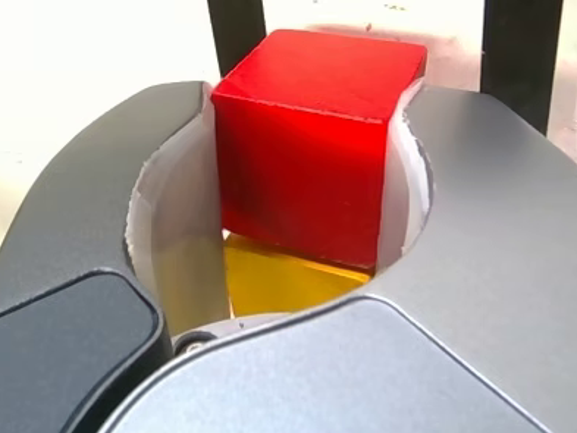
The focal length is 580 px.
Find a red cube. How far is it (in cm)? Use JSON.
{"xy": [317, 143], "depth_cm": 11.3}
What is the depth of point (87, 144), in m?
0.100
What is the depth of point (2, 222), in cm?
28.1
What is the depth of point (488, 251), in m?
0.068
